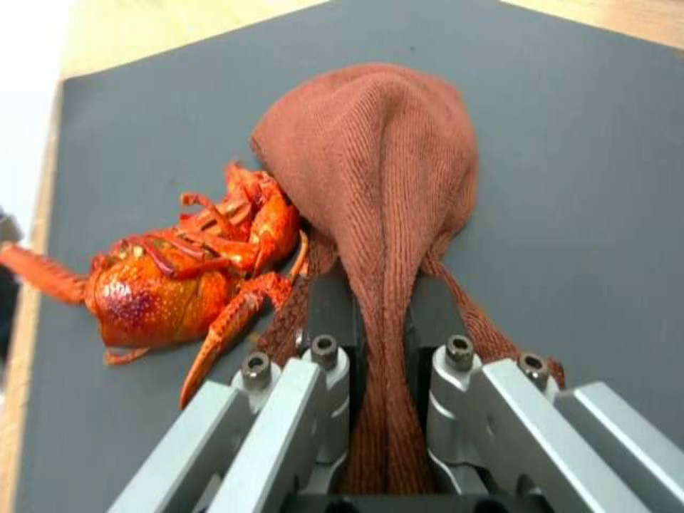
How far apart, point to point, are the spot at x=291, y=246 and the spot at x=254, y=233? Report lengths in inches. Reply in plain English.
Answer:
About 0.8 inches.
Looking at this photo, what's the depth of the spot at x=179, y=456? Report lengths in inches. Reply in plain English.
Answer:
I'd estimate 2.5 inches.
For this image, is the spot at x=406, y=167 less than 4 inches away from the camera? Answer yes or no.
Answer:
no
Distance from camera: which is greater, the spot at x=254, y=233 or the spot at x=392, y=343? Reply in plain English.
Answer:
The farther one is the spot at x=254, y=233.
